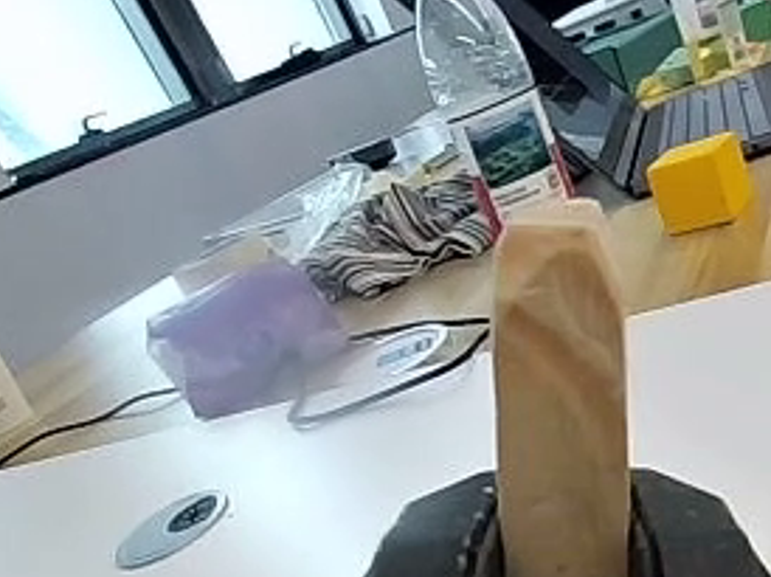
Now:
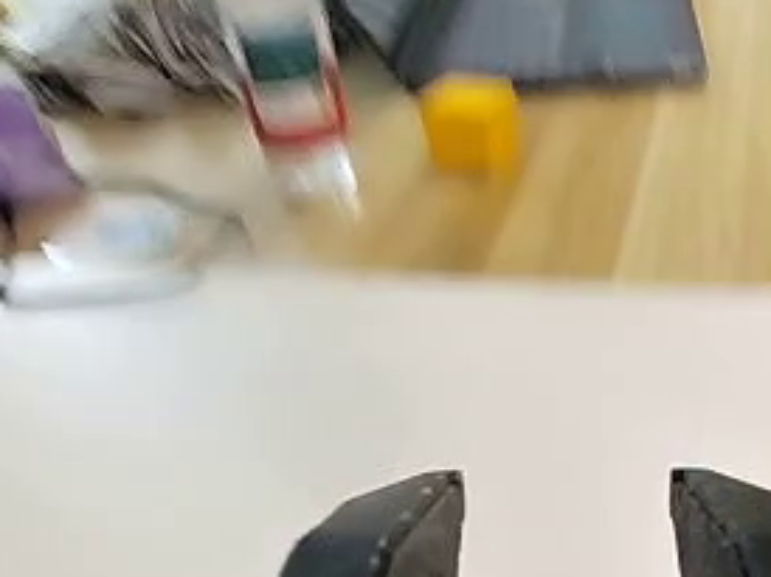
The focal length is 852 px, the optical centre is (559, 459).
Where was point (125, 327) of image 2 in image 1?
[402, 415]
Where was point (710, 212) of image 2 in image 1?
out of view
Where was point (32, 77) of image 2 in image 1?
[302, 271]
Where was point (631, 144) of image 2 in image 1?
out of view
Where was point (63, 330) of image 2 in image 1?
[347, 432]
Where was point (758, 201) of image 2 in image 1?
out of view
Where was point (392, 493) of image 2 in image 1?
on the gripper
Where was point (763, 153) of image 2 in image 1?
out of view
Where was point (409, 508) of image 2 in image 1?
on the gripper
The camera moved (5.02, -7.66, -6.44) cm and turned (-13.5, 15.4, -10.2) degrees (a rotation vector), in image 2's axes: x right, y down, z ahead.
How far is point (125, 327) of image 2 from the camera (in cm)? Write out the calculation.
Match in image 1: (402, 415)
Lens distortion: small
Corrected for the turn = (402, 415) rotated by (13.5, -15.4, 10.2) degrees = (164, 139)
Parallax in y = 139 - 327 = -188 px
Pixels from centre = 139 - 459 = -320 px
Depth = (focal length * move down - pixels from centre * move ahead) / parallax = (852 * (-7.66) - (-320) * (-6.44)) / (-188) = (-6526.32 - 2060.8) / (-188) = -8587.12 / (-188) = 45.7 cm
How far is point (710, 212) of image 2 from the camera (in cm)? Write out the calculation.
Match in image 1: out of view, so can't triangulate
Estimated depth ~ 51.9 cm
